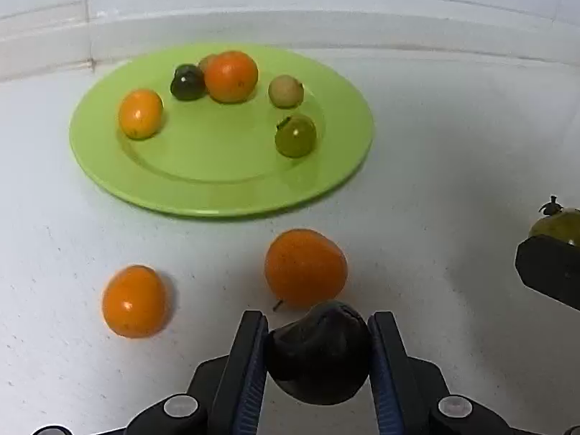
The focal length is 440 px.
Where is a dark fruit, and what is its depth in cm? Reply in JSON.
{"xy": [320, 358], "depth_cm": 10.1}
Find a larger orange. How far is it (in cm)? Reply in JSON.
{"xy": [304, 264], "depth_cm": 19.8}
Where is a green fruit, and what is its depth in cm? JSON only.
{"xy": [295, 137], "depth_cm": 28.3}
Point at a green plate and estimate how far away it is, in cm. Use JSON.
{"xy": [212, 160], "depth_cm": 28.4}
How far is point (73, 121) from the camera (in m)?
0.273
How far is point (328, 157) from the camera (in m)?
0.286
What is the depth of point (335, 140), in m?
0.303
